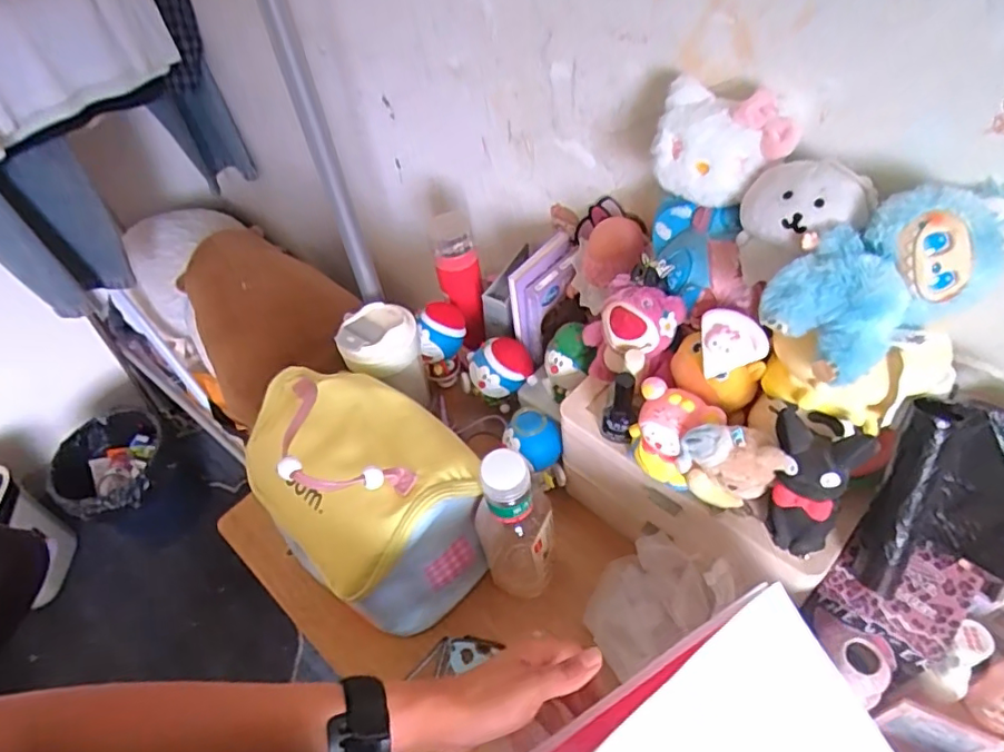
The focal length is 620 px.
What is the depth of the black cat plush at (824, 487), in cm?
46.1
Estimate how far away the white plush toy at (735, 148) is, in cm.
48.7
